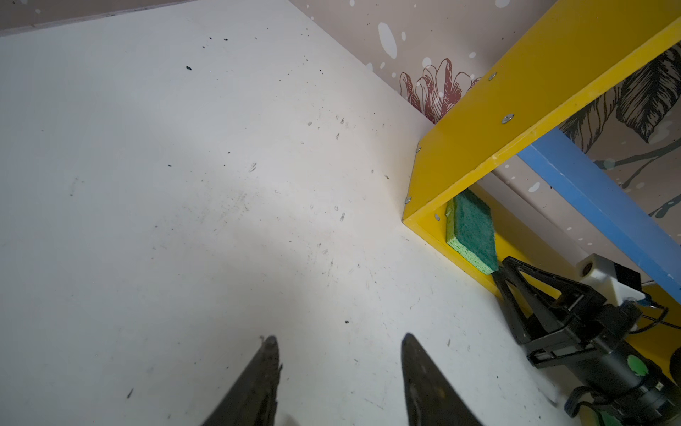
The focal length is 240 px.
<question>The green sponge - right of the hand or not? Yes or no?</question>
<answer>Yes.</answer>
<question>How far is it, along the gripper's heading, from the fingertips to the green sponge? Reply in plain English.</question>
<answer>The axial distance from the jaws to the green sponge is 0.223 metres.</answer>
